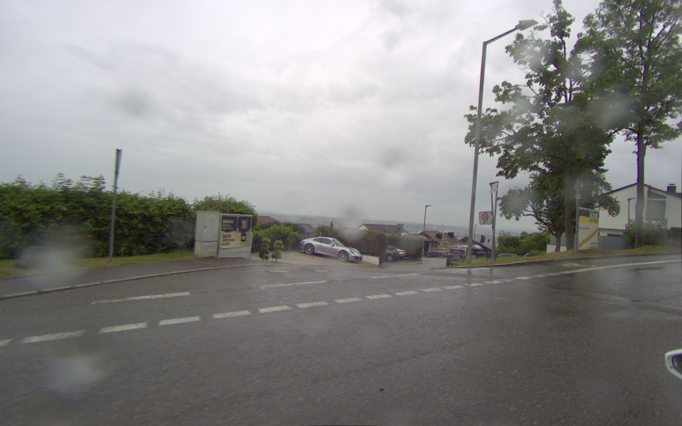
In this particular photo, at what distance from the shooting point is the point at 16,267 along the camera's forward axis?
7640 millimetres

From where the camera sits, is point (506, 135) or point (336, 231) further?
point (336, 231)

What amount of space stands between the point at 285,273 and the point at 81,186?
759 cm

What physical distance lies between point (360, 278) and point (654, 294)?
19.5 feet

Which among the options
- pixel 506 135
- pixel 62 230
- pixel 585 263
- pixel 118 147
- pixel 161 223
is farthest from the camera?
pixel 506 135

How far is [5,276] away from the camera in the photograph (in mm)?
6994

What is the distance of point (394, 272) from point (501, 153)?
11.9m

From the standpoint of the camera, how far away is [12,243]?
32.9ft

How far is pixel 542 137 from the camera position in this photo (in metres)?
15.8

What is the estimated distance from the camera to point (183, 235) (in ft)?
43.1

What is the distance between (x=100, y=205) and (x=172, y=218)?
2.19 meters

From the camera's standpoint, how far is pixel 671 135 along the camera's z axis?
716 inches

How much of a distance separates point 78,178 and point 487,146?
18.2 meters

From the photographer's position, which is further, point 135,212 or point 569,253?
point 569,253

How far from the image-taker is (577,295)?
22.8ft

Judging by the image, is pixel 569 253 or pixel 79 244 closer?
pixel 79 244

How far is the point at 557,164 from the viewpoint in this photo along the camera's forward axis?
55.5ft

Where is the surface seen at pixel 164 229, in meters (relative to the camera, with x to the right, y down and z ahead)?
(-6.49, 0.47, 12.67)

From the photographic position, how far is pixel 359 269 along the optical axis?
34.4 ft

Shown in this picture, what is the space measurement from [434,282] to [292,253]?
549 inches

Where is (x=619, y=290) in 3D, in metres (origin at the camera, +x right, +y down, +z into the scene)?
(5.91, 1.54, 7.48)

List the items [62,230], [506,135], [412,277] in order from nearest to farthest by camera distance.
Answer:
[412,277] → [62,230] → [506,135]

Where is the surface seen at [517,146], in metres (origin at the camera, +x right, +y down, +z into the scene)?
(9.32, -3.57, 18.74)
